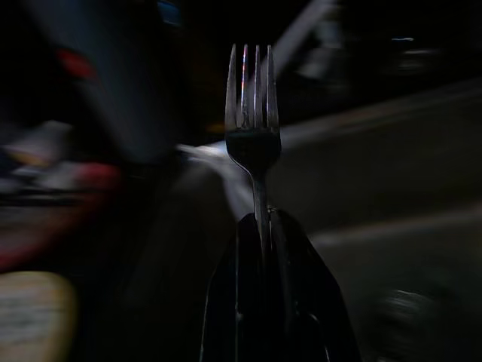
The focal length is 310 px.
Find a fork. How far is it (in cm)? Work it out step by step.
Position in the image: (253, 142)
Endpoints: (230, 155), (279, 155)
Size in the image = 279 - 230 = 49 px
Real size ≈ 2.0 cm
Depth = focal length · real size / size in the image = 310 · 2.0 / 49 = 12.7 cm
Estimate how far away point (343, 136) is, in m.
0.409
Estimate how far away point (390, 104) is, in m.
0.402
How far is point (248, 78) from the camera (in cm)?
13.9
